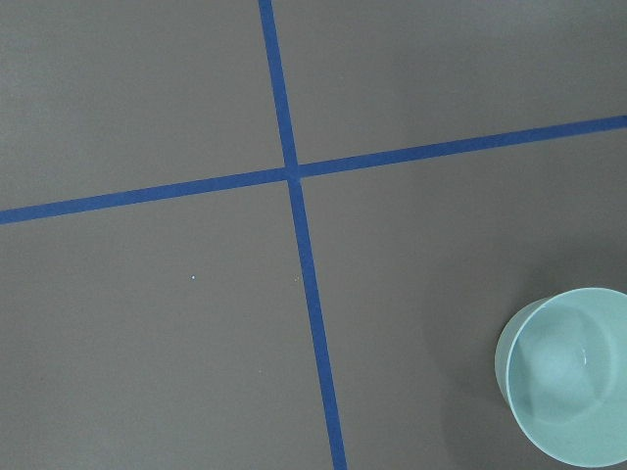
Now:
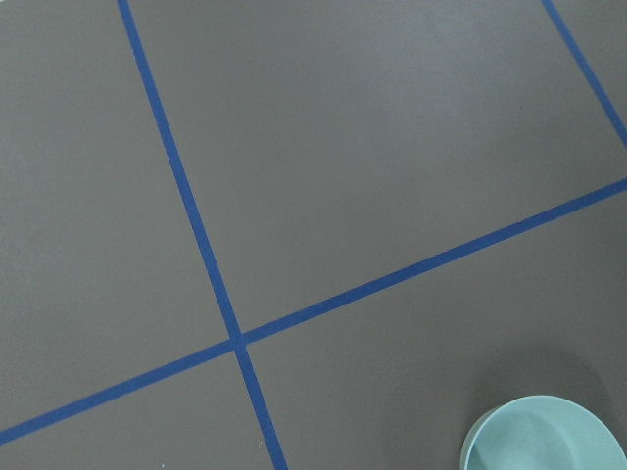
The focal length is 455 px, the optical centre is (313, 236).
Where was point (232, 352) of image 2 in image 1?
[285, 182]
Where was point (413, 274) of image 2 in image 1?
[496, 143]
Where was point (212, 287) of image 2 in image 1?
[275, 108]
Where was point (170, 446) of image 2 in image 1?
[205, 261]
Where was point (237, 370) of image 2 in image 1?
[287, 201]
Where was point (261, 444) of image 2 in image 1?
[297, 279]
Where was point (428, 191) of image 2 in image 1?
[536, 55]
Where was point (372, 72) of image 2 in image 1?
out of view
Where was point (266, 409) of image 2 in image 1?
[310, 247]
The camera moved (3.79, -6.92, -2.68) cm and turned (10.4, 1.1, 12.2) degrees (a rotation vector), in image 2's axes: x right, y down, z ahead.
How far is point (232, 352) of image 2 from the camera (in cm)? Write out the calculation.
Same point in image 1: (285, 182)
Lens distortion: small
With the camera's turn undone = (285, 182) rotated by (-10.4, -1.1, -12.2) degrees = (274, 272)
Shift in y = 272 − 352 = -80 px
Pixels from centre = 272 − 236 = 36 px
Depth = (focal length × move down − pixels from centre × move ahead) ÷ shift = (455 × (-6.92) − 36 × (-2.68)) ÷ (-80) = (-3148.6 − (-96.48)) ÷ (-80) = -3052.12 ÷ (-80) = 38.2 cm
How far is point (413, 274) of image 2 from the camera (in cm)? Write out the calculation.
Same point in image 1: (496, 143)
Lens distortion: small
With the camera's turn undone = (496, 143) rotated by (-10.4, -1.1, -12.2) degrees = (467, 192)
Shift in y = 192 − 274 = -82 px
Pixels from centre = 192 − 236 = -44 px
Depth = (focal length × move down − pixels from centre × move ahead) ÷ shift = (455 × (-6.92) − (-44) × (-2.68)) ÷ (-82) = (-3148.6 − 117.92) ÷ (-82) = -3266.52 ÷ (-82) = 39.8 cm
